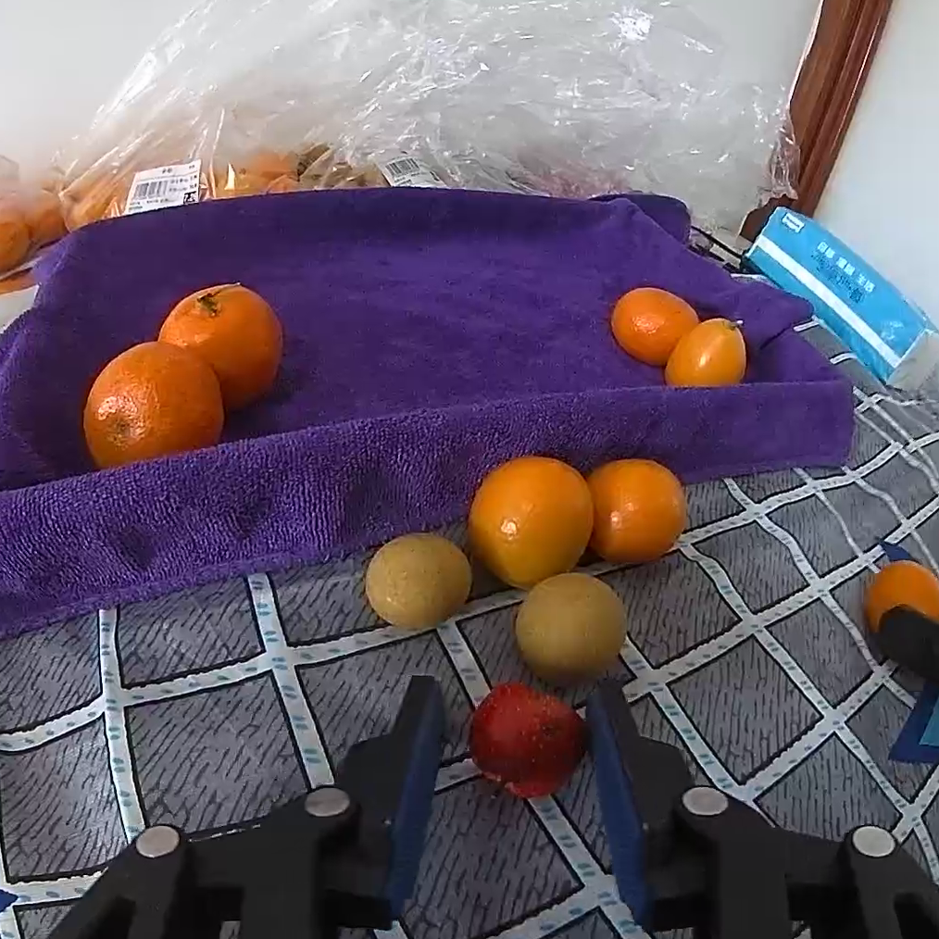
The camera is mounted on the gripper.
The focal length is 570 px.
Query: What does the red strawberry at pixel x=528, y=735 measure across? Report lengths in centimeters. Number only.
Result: 2.4
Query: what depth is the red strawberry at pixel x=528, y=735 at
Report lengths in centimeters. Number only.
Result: 10.7
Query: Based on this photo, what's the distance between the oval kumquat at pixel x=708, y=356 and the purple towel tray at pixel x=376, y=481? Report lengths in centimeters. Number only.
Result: 14.4
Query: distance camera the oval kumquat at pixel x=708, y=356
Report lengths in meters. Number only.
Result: 0.206
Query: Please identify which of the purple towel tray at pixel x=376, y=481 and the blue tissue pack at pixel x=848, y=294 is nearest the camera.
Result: purple towel tray
